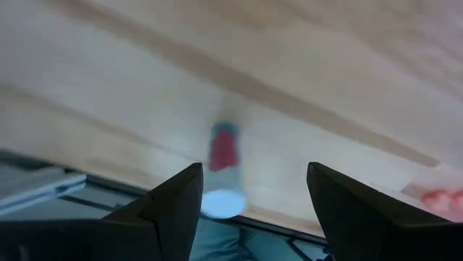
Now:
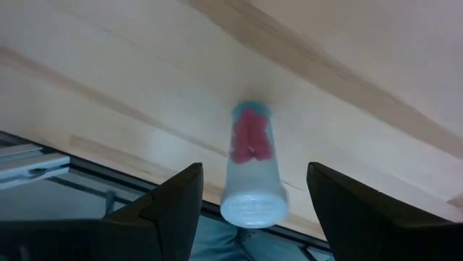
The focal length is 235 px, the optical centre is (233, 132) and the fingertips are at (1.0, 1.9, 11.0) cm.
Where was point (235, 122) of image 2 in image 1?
[211, 140]
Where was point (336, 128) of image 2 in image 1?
[294, 139]
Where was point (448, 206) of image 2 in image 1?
[402, 195]
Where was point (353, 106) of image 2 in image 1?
[304, 122]
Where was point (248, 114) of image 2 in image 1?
[221, 134]
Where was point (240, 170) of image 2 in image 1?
[216, 176]
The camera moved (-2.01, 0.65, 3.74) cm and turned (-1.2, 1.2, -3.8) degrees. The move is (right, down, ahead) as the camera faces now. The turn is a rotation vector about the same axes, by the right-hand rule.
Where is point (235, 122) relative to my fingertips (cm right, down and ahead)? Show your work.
Match in image 1: (211, 140)
Lens distortion: small
Corrected for the turn = (211, 140) rotated by (1.2, -1.2, 3.8) degrees = (206, 133)
Parallax in x = 206 - 235 = -29 px
Pixels from centre = 206 - 233 = -27 px
Depth = (focal length · move right - pixels from centre · move ahead) / parallax = (235 · (-2.01) - (-27) · 3.74) / (-29) = (-472.35 - (-100.98)) / (-29) = -371.37 / (-29) = 12.8 cm
Right of the camera = (x - centre x) · depth / focal length = (235 - 233) · 12.8 / 235 = 0.1 cm
Down from the camera = (y - centre y) · depth / focal length = (122 - 132) · 12.8 / 235 = -0.5 cm
Offset = (right, down, depth) - fingertips = (0.1, -0.5, 12.8) - (1.0, 1.9, 11.0) = (-0.9, -2.4, 1.8) cm
Would closing now pinch that exact spot? no
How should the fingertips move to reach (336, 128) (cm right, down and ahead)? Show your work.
Match in image 1: (294, 139)
Lens distortion: small
Corrected for the turn = (294, 139) rotated by (1.2, -1.2, 3.8) degrees = (288, 138)
Parallax in x = 288 - 336 = -48 px
Pixels from centre = 288 - 233 = 55 px
Depth = (focal length · move right - pixels from centre · move ahead) / parallax = (235 · (-2.01) - 55 · 3.74) / (-48) = (-472.35 - 205.7) / (-48) = -678.05 / (-48) = 14.1 cm
Right of the camera = (x - centre x) · depth / focal length = (336 - 233) · 14.1 / 235 = 6.2 cm
Down from the camera = (y - centre y) · depth / focal length = (128 - 132) · 14.1 / 235 = -0.2 cm
Offset = (right, down, depth) - fingertips = (6.2, -0.2, 14.1) - (1.0, 1.9, 11.0) = (5.2, -2.1, 3.1) cm
Would closing now pinch that exact spot? no
